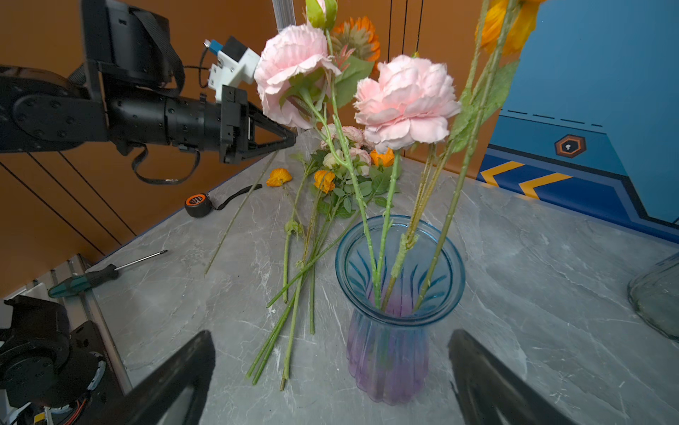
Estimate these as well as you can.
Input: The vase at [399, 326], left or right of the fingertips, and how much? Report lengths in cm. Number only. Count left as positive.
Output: -4.8
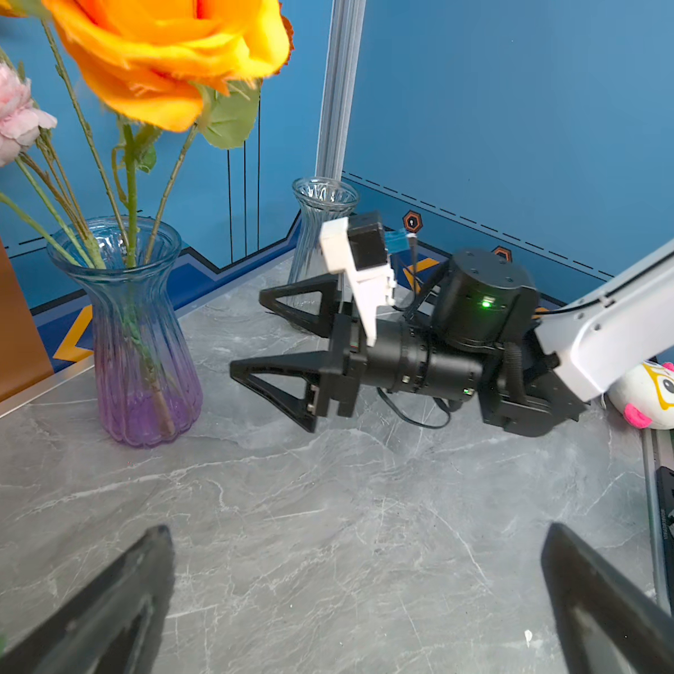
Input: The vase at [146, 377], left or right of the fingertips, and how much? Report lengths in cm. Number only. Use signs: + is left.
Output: 21.2
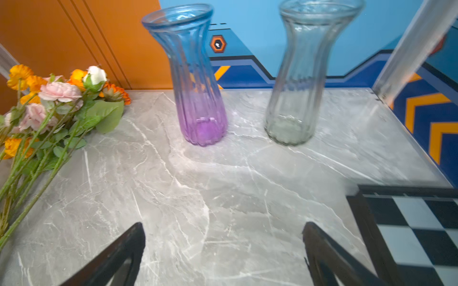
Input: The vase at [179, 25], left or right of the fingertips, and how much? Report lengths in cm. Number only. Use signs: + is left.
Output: 5.1
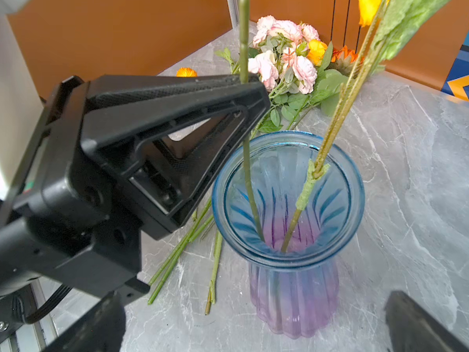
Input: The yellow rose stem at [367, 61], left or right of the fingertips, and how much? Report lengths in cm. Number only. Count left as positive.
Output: -6.9
